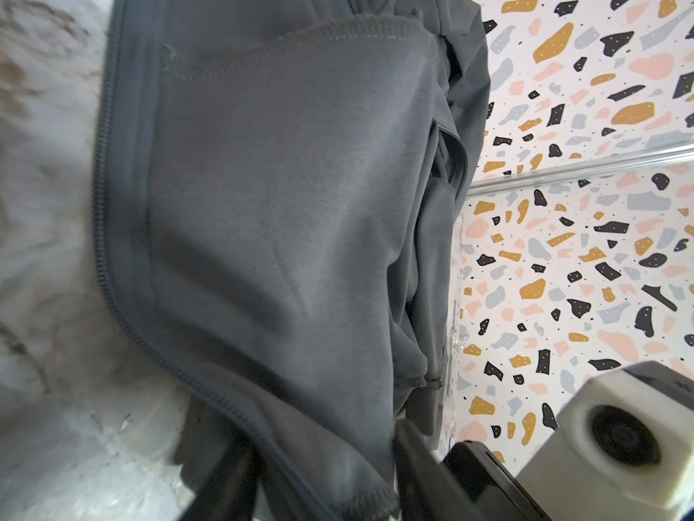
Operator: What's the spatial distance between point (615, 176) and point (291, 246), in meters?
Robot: About 0.944 m apart.
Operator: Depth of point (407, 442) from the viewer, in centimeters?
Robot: 8.0 cm or so.
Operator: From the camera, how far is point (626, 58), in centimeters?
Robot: Roughly 55.7 cm from the viewpoint.
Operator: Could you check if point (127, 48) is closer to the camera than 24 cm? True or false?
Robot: true
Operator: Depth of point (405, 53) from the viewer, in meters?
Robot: 0.105 m or so.
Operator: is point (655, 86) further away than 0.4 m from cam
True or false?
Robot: true
